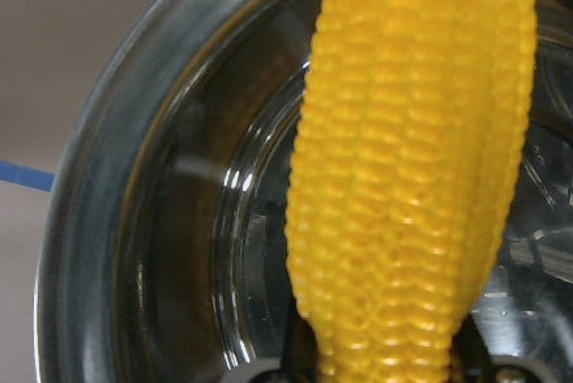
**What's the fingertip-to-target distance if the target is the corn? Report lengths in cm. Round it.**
~6cm

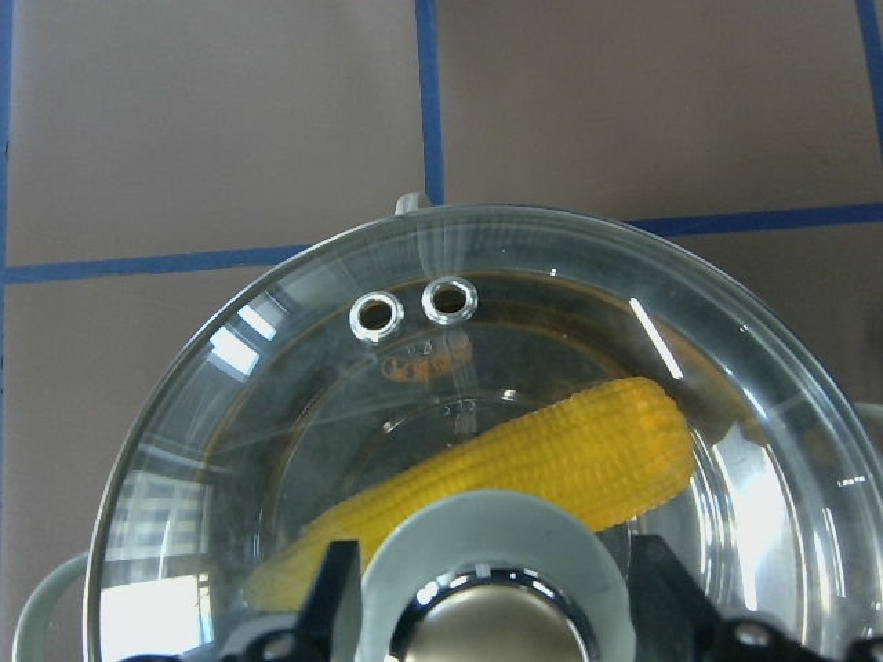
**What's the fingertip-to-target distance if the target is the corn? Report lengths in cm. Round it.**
~8cm

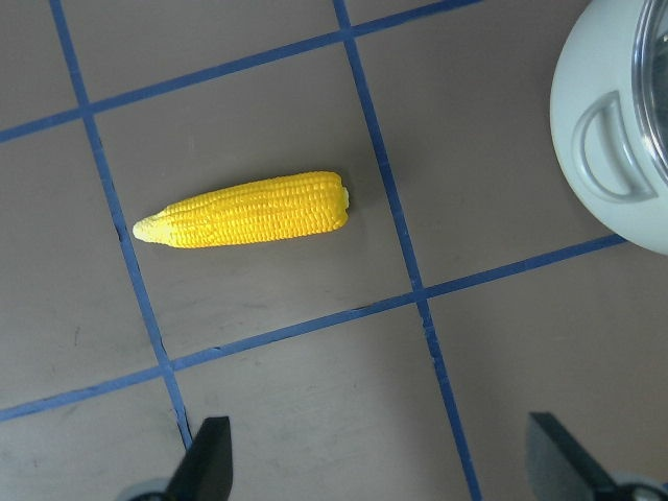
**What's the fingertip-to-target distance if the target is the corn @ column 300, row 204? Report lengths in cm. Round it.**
~24cm

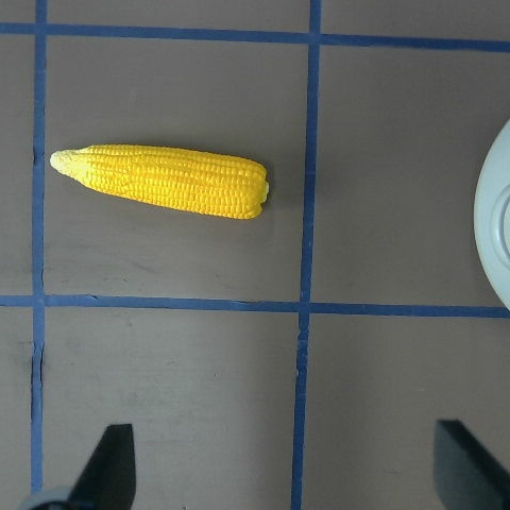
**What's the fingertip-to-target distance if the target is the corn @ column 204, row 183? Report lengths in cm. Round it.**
~26cm

